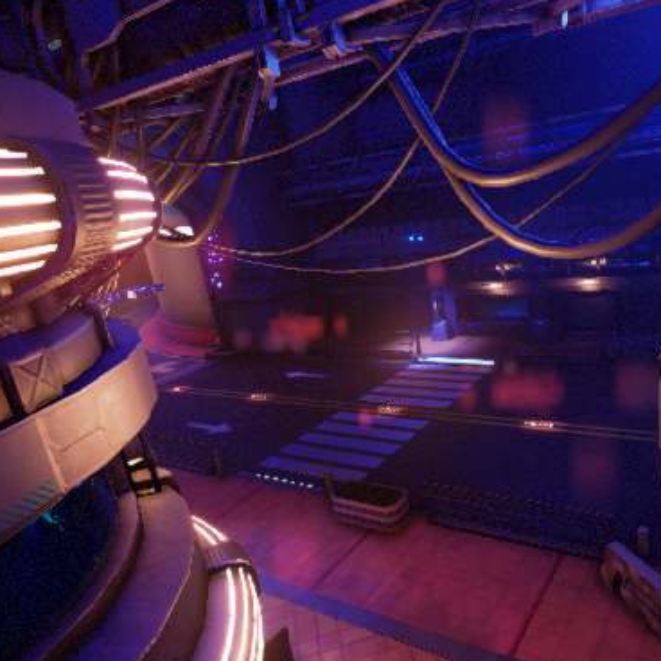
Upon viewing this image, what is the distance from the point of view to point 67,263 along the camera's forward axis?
156 inches

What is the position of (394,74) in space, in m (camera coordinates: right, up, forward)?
(0.84, 3.18, 7.28)

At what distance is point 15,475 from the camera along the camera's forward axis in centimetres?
411

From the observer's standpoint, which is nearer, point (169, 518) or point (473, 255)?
point (169, 518)

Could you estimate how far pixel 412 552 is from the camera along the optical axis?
1412cm

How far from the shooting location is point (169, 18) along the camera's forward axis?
9.02m

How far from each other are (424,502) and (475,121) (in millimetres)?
26386

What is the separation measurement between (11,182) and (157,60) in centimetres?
688

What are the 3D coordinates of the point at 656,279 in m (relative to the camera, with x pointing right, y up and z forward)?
(15.17, 2.35, 25.17)

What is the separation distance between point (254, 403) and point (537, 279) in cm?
1568

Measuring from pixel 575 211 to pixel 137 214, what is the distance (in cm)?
2609

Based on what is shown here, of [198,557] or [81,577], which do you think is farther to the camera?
[198,557]

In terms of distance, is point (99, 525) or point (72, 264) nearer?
point (72, 264)

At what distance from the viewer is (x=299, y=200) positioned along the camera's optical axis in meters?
37.3

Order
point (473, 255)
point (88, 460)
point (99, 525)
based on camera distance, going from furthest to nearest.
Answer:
point (473, 255), point (99, 525), point (88, 460)

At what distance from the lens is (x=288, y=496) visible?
59.8ft

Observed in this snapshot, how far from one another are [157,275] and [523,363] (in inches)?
1216

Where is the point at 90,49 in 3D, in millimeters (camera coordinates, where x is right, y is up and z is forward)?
(-3636, 4331, 9632)

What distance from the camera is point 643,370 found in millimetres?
22912

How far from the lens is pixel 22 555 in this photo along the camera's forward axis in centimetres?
497

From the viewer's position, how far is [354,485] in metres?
16.5

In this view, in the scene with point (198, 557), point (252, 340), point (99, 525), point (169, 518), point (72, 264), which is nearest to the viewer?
point (72, 264)

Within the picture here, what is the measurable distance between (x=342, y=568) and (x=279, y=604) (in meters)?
1.74
